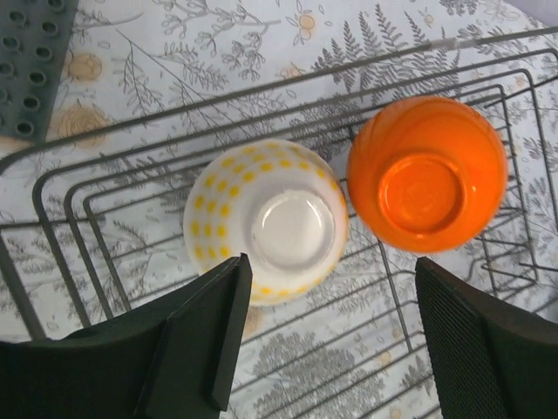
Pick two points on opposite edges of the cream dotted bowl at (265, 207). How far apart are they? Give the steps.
Real size ≈ 10.4 cm
Edges: (199, 178), (336, 260)
Size in pixels = √((336 − 199)² + (260 − 178)²) = 160 px
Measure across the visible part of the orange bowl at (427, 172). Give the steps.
Real size ≈ 10.7 cm
Edges: (348, 174), (506, 174)
Size in pixels = 506 − 348 = 158 px
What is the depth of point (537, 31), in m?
0.38
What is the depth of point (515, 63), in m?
0.40
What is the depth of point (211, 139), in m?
0.28
